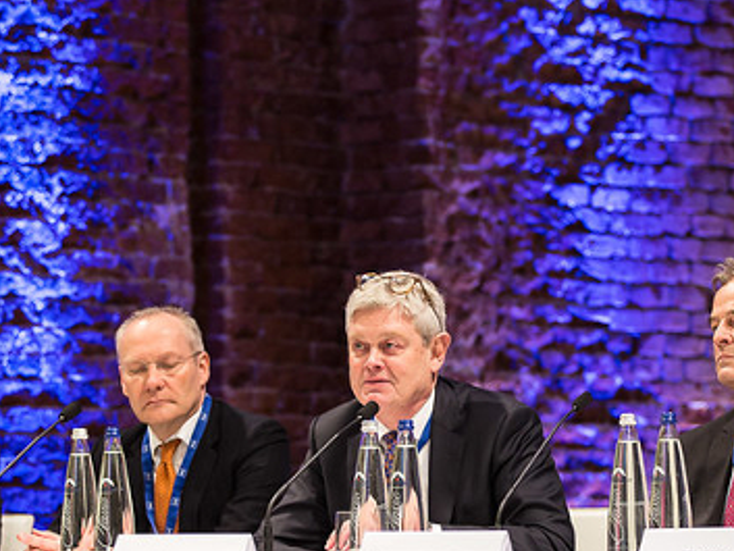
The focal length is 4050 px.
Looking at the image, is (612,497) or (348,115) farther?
(348,115)

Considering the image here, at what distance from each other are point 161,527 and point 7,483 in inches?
92.3

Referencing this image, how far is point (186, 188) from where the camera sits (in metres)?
11.1

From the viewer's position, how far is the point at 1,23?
34.8ft

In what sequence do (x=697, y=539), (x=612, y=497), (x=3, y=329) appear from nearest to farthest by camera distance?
(x=697, y=539)
(x=612, y=497)
(x=3, y=329)

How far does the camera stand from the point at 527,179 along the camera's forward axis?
11.1 m

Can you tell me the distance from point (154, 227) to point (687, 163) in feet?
5.15

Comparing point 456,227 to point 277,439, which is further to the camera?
point 456,227

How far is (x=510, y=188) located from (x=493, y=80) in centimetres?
30

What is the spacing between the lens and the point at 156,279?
10928mm

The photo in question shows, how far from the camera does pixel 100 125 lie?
10.9 meters

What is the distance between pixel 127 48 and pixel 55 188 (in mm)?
491

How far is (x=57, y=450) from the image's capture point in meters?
10.5

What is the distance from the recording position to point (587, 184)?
11241 mm

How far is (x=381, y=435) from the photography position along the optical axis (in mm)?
5884

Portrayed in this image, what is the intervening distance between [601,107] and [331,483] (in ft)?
13.3

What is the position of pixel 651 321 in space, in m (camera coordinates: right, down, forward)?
(0.80, 0.13, 11.35)

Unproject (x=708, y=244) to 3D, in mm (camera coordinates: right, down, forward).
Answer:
(965, -88, 11462)

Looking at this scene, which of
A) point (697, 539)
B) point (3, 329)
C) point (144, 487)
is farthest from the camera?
point (3, 329)

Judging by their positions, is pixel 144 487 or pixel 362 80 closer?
pixel 144 487

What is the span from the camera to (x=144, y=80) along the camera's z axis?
11.0m

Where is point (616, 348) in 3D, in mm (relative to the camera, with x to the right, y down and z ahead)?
(693, 202, 11258)

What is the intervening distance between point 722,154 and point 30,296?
84.3 inches
